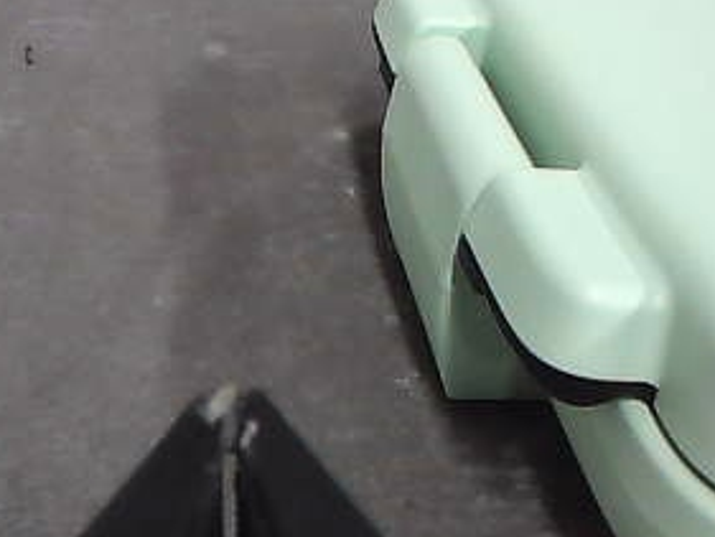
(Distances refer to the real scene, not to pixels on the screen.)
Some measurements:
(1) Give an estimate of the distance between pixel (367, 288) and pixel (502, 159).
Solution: 8.6 centimetres
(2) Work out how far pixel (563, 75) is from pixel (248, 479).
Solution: 21.2 centimetres
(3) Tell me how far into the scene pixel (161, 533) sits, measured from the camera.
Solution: 9.2 centimetres
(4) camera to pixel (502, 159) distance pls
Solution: 28.1 centimetres
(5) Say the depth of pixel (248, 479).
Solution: 10.3 centimetres
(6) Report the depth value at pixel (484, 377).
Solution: 30.9 centimetres
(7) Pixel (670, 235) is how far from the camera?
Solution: 24.1 centimetres
